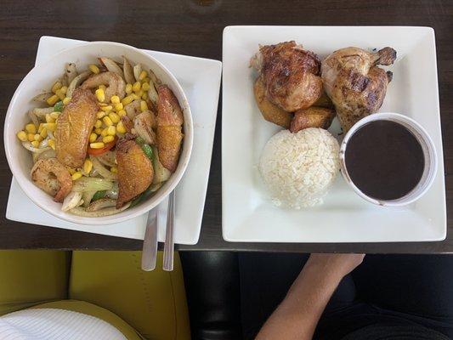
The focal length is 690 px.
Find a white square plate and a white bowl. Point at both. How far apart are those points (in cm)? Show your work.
White square plate: at (341, 198), depth ≈ 86.0 cm
White bowl: at (45, 82), depth ≈ 79.0 cm
Gap in the image plane ≈ 37.7 cm
Depth gap = 86.0 - 79.0 = 7.0 cm
Distance = √(gap in the image plane² + depth gap²) = √(37.7² + 7.0²) = 38.3 cm
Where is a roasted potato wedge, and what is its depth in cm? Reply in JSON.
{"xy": [76, 128], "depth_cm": 75.4}
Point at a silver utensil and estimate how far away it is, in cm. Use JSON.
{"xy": [169, 235], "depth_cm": 80.1}
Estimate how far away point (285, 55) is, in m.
0.820
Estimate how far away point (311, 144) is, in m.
0.824
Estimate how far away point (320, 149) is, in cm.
82.3
